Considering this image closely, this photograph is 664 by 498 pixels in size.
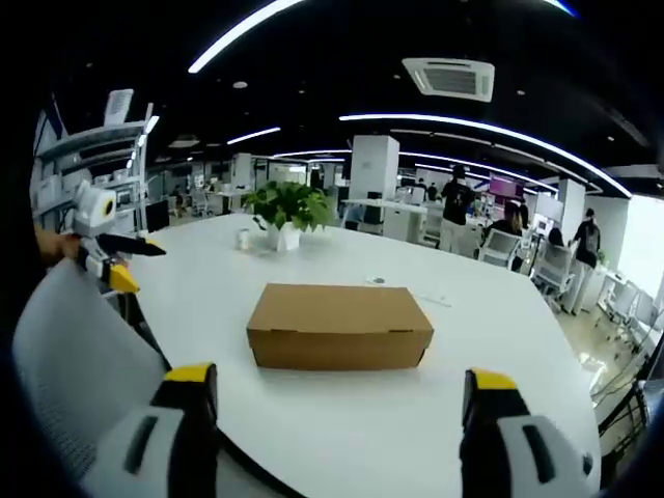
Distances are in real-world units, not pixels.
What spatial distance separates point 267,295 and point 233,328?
127 millimetres

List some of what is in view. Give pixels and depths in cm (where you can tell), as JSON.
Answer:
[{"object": "ceiling air vent", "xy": [448, 76]}, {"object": "shoe box", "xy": [339, 327], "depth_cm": 32.0}]

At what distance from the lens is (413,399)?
288 millimetres

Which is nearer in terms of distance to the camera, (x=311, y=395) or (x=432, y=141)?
(x=311, y=395)

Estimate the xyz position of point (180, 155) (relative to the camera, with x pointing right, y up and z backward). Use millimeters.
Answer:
(-4802, 3359, -4585)

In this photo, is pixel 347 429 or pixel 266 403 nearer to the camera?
pixel 347 429

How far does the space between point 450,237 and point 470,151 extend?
4401 millimetres

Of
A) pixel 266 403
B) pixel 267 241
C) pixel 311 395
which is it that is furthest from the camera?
pixel 267 241

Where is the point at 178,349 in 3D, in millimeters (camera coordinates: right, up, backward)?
(-321, -164, -326)

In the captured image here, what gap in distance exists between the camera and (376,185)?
552.8 centimetres

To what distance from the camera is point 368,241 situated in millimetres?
1152

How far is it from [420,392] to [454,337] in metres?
0.196

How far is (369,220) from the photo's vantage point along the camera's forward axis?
16.272 ft

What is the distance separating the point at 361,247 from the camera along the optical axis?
3.431 feet

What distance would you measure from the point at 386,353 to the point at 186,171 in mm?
7253

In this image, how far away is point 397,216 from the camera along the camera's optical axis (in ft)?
10.691

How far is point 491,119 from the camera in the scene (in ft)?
8.900

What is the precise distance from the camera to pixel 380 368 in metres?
0.348
